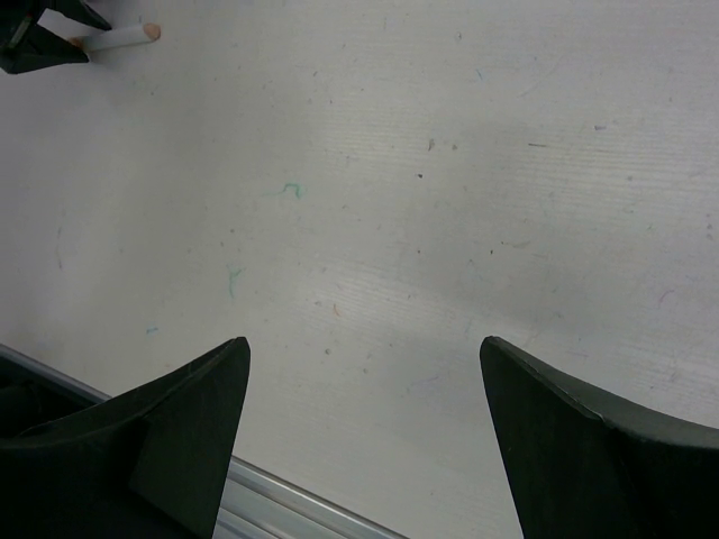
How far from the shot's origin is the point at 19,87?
45.3cm

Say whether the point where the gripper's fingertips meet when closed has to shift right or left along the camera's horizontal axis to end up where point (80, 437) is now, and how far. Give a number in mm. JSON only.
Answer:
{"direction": "left", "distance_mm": 43}

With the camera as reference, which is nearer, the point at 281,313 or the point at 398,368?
the point at 398,368

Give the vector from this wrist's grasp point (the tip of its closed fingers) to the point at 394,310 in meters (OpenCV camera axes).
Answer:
(0.019, 0.005, 0.148)

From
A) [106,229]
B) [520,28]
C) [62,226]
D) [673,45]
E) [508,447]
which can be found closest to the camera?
[508,447]

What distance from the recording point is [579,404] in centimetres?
8.7

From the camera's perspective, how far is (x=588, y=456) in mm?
78

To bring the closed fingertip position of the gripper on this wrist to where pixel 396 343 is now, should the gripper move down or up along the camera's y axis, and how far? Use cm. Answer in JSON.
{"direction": "down", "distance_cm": 2.7}

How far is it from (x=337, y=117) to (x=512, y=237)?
144 millimetres

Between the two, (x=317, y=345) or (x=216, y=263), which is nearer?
(x=317, y=345)

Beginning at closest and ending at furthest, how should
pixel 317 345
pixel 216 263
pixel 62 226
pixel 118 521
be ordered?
pixel 118 521, pixel 317 345, pixel 216 263, pixel 62 226

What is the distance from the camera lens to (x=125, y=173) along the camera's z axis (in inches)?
15.66

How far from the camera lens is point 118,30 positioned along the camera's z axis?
380 millimetres

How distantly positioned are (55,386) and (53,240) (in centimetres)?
15.3

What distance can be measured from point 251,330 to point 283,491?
13.1 cm

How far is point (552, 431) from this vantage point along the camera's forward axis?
0.093 m

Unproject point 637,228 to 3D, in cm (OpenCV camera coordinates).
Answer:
(14.4, -2.6, 23.4)

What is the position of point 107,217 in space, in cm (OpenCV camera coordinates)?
(-24.7, -5.6, 41.4)

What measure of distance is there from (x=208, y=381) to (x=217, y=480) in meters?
0.029

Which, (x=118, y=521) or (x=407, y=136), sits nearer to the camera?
(x=118, y=521)

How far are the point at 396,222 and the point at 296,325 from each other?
0.110 metres

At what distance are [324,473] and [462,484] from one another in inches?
4.18

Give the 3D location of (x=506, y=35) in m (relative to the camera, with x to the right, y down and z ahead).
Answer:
(0.080, -0.140, 0.254)

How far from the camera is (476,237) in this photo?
27.0 centimetres

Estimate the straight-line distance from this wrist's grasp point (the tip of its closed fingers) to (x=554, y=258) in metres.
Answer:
0.152

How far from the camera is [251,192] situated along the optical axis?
33.9 cm

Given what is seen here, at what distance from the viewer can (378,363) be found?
0.306 m
